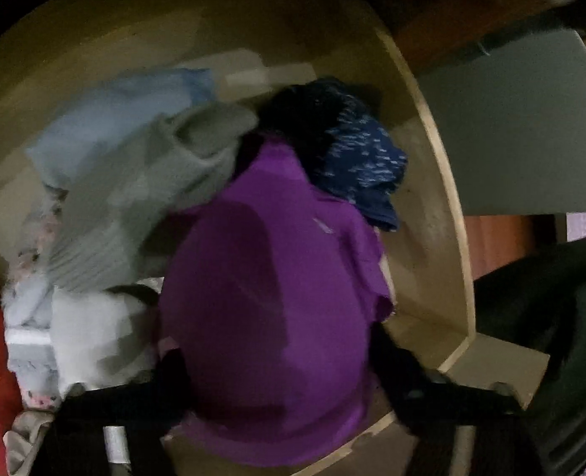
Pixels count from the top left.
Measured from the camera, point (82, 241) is 73 mm away.
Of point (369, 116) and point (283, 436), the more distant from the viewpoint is point (369, 116).
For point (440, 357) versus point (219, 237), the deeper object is point (440, 357).
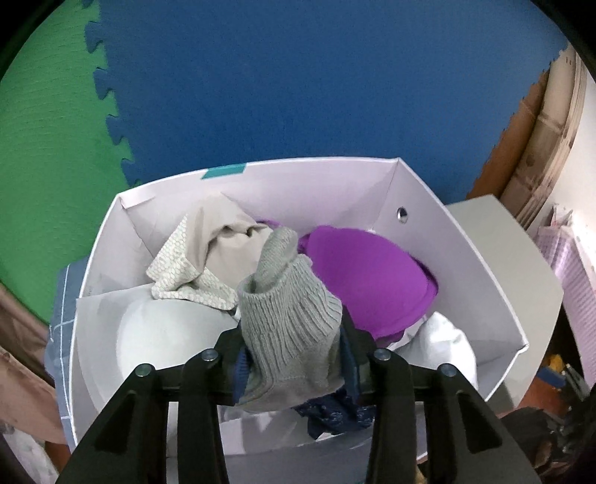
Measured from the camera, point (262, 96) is 263 mm away.
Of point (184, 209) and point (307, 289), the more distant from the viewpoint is point (184, 209).
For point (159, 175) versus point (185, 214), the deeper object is point (159, 175).
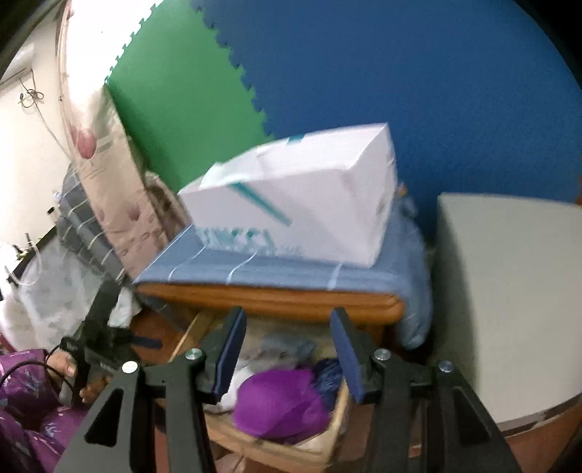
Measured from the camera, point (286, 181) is 210 mm away.
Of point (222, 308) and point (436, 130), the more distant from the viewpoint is point (436, 130).
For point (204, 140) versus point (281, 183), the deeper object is point (204, 140).
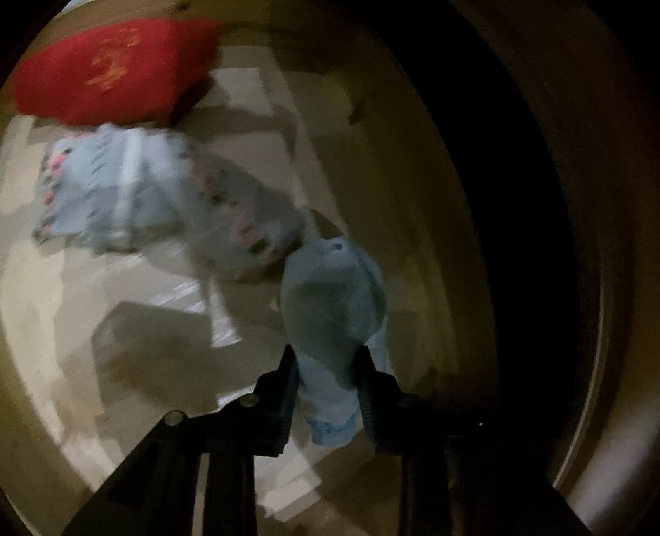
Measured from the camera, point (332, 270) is 107 mm away.
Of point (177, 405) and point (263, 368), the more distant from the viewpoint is point (263, 368).
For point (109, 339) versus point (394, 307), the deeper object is point (394, 307).
